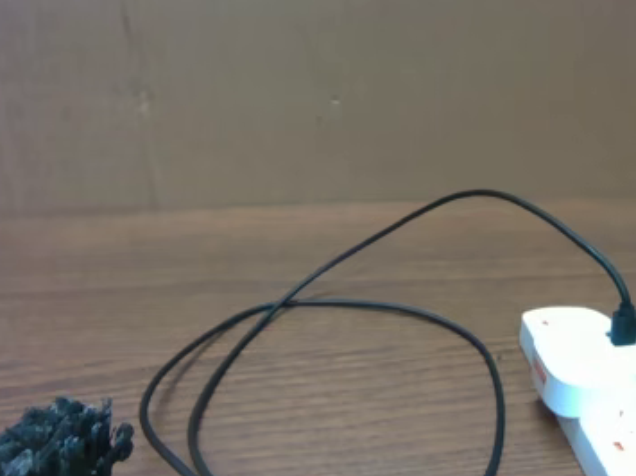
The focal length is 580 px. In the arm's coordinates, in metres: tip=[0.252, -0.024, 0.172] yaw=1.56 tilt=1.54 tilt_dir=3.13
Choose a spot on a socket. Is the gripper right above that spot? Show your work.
Socket: pixel (599, 398)
Going straight down, the gripper lands: below the image
Gap right in the image ≈ 0.108 m
Gap up in the image ≈ 0.165 m
Image right, in the arm's axes = (cos(yaw), sin(yaw)) = (cos(1.56), sin(1.56)) = (0.011, 1.000)
Image up, in the arm's axes = (-sin(yaw), cos(yaw)) = (-1.000, 0.011)
Move = gap right × image right + gap up × image up = 0.108 × (0.011, 1.000) + 0.165 × (-1.000, 0.011) = (-0.164, 0.110) m
Target = tip + move = (0.252, -0.024) + (-0.164, 0.110) = (0.088, 0.086) m
Distance to move = √((-0.164)² + 0.110²) = 0.197 m
Lined up (within 0.02 m)? 0.197 ≥ 0.02, so no
